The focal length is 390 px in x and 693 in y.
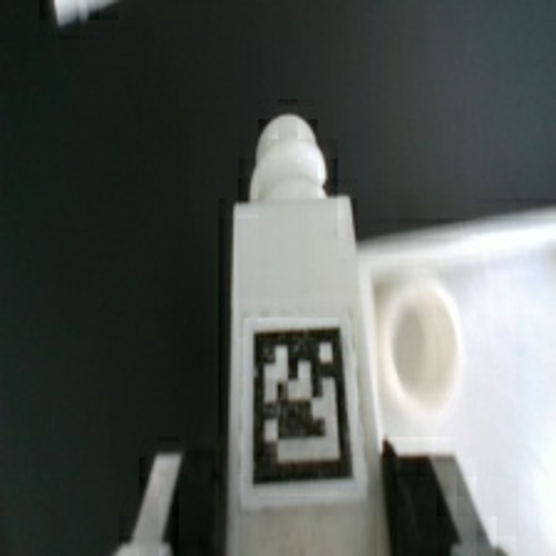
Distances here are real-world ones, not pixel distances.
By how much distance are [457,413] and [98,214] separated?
173 millimetres

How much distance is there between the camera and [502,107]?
19.4 centimetres

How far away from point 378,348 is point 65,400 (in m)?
0.142

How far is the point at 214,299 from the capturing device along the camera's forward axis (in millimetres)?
181

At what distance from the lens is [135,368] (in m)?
0.177

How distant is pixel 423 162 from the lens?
0.624 feet

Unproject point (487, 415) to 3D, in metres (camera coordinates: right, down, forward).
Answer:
(0.095, 0.037, 0.183)

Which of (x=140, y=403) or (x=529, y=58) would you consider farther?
(x=529, y=58)

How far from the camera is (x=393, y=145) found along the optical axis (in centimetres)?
19.0

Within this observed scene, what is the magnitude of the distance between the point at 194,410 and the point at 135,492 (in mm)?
32

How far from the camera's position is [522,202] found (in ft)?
0.628

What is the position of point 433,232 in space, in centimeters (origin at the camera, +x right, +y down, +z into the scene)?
(7.2, -1.1, 18.8)

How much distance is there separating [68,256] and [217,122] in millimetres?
75

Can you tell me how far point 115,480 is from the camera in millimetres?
174

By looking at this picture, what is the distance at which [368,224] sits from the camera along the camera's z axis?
18.7 centimetres
